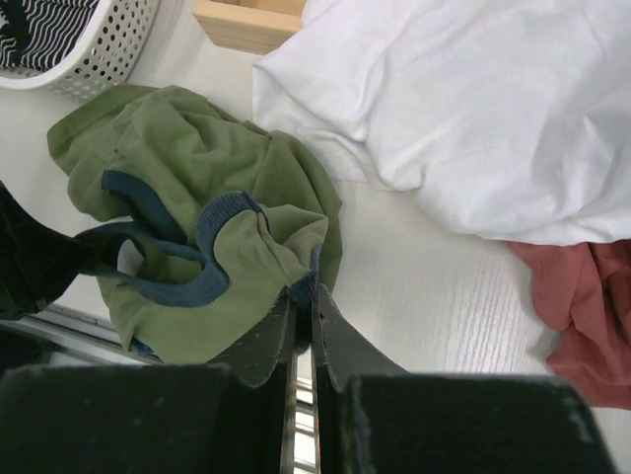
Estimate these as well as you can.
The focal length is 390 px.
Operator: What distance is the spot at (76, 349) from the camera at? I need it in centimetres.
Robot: approx. 40.1 cm
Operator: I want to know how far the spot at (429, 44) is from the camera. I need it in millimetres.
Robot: approx. 271 mm
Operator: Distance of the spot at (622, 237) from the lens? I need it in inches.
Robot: approx. 8.9 in
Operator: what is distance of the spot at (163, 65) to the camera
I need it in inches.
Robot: approx. 16.8 in
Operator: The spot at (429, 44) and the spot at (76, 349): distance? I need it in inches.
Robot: approx. 17.2 in
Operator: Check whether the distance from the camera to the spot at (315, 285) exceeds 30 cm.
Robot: no
